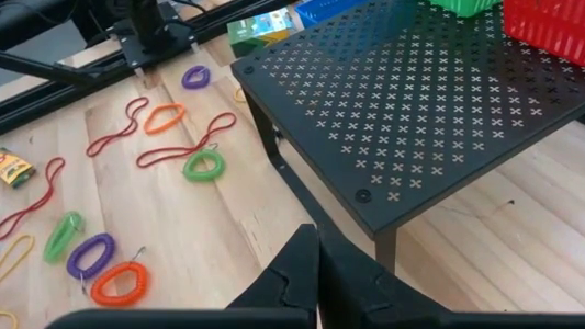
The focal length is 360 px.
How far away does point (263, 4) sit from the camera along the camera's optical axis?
0.68 meters

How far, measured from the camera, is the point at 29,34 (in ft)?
2.60

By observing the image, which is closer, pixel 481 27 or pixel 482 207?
pixel 481 27

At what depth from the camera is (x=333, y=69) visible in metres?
0.30

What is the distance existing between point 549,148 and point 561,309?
0.17 metres

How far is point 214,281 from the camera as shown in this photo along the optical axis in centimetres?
34.0

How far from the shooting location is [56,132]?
1.832 feet

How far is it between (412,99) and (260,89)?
0.12m

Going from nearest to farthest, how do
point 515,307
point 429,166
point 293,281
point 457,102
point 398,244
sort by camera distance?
point 293,281 → point 429,166 → point 457,102 → point 515,307 → point 398,244

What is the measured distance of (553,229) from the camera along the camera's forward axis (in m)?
0.31

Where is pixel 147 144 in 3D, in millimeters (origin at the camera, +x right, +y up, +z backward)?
(-203, 28, -495)

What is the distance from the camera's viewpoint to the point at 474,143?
220 mm

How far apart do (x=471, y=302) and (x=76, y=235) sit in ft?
1.38

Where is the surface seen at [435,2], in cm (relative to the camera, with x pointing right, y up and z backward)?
(12.9, 14.6, -32.7)

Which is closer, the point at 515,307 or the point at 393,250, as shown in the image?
the point at 393,250

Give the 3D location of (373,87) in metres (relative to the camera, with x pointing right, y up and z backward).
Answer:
(0.061, 0.058, -0.273)

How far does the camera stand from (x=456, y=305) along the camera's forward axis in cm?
28.6

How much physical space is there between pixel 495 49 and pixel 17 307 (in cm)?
51.1

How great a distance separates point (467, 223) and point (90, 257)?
0.39 metres

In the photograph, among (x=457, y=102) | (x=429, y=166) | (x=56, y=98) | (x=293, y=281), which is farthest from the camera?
(x=56, y=98)

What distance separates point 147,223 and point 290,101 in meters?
0.23

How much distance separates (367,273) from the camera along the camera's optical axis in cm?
7.2

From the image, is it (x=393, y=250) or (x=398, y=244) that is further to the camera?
(x=398, y=244)
